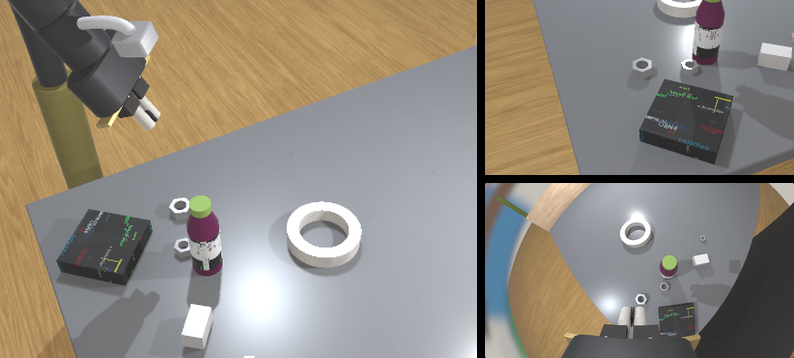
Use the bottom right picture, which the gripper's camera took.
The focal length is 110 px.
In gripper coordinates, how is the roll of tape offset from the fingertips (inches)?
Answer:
Left by 0.8 inches / up by 6.0 inches / forward by 12.0 inches.
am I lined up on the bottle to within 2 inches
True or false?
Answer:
False.
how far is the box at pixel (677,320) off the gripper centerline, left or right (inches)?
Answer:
Right by 4.6 inches.
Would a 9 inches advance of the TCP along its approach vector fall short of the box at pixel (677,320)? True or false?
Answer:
False.
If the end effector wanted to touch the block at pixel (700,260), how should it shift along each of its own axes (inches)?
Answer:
Right by 7.7 inches / up by 1.6 inches / forward by 7.1 inches.
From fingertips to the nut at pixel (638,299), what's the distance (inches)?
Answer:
Approx. 8.0 inches.
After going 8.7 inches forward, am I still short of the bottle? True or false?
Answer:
False.
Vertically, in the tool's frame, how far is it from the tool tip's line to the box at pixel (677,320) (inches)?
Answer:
Down by 4.9 inches.
